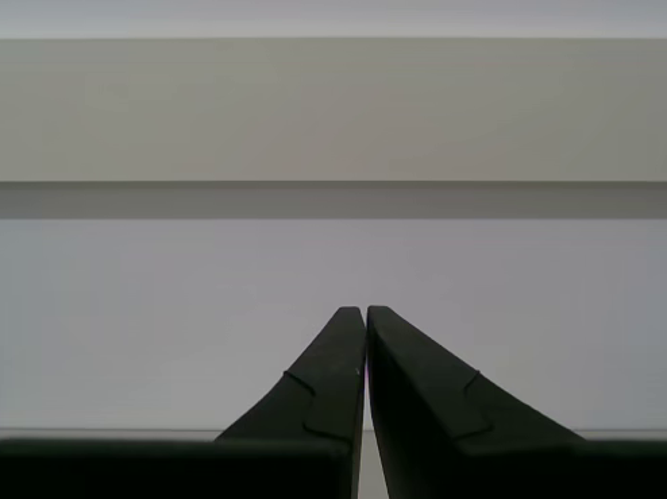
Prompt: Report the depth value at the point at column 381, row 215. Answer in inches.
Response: about 19.9 inches

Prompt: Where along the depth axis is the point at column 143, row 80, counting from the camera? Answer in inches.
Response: about 16.3 inches

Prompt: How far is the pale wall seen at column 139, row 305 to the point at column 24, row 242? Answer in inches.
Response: about 4.9 inches

